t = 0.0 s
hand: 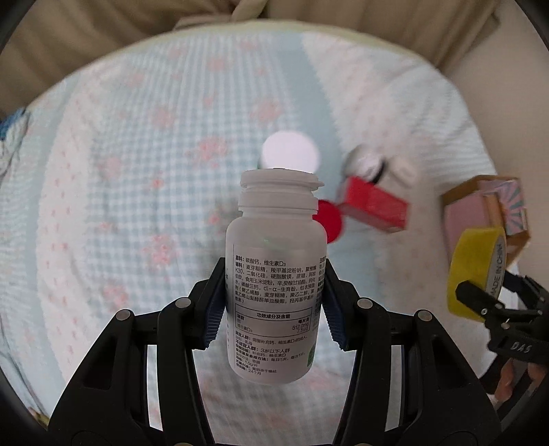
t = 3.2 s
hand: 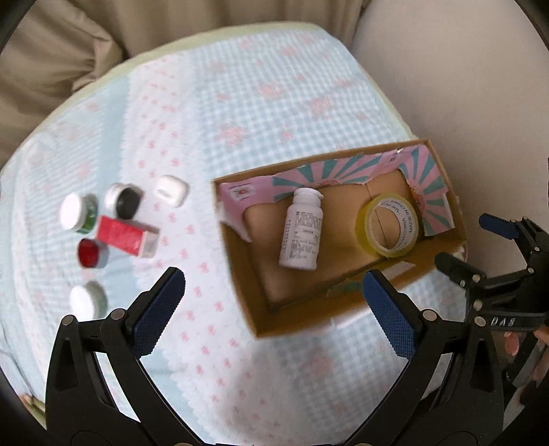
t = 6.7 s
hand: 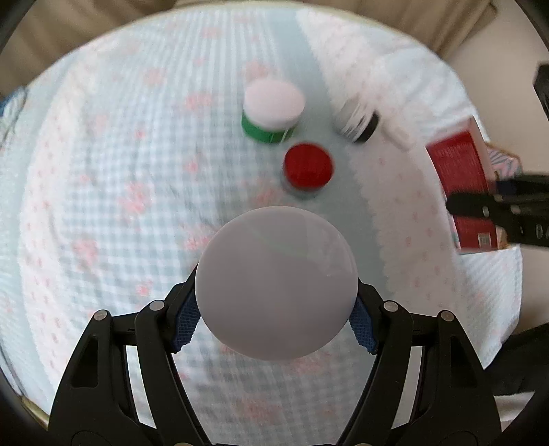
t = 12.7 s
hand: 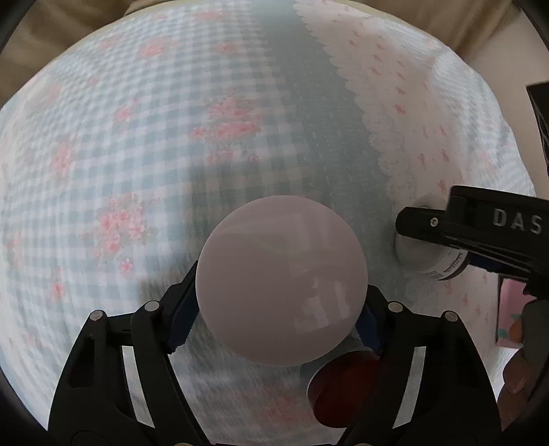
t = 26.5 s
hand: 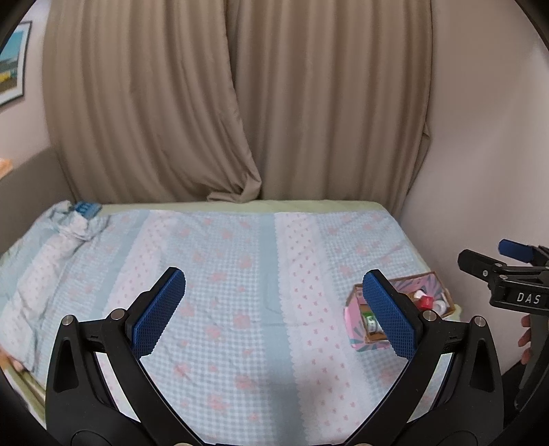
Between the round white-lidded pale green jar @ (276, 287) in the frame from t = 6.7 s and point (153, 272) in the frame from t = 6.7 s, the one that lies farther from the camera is point (153, 272) in the frame from t = 6.7 s.
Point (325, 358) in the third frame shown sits 195 mm from the camera.
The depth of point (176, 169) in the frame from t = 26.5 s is 955 mm.
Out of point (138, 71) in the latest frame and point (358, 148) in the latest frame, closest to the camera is point (138, 71) in the latest frame.
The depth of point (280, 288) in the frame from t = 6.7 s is 74 mm.
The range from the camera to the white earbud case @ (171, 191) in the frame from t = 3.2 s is 302 mm.
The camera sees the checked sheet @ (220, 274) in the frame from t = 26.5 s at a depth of 655 mm.
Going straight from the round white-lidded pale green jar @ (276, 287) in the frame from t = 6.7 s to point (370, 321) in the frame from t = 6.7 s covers 39 mm.
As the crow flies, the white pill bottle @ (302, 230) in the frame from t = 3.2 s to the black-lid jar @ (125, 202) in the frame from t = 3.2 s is 275 mm.
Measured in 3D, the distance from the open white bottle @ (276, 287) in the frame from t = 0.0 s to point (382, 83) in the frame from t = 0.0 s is 470 mm.
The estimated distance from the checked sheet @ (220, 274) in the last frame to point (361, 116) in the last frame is 893 mm.
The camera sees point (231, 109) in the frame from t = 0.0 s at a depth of 288 mm.
